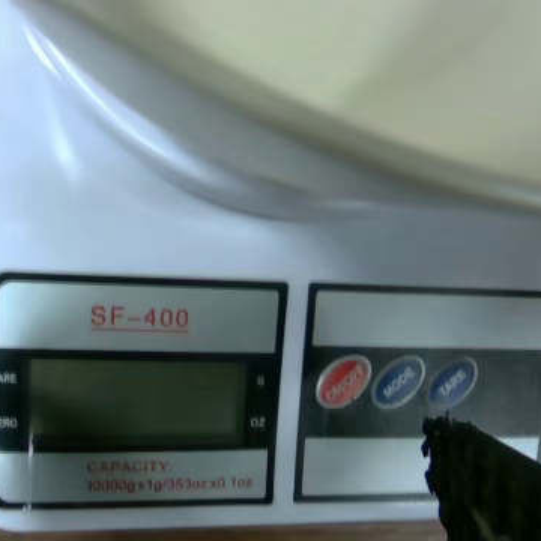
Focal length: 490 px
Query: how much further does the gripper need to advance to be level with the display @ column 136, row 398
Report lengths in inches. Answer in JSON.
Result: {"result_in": 0.7}
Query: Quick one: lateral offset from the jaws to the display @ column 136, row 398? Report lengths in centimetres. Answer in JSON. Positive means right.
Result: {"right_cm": -1.7}
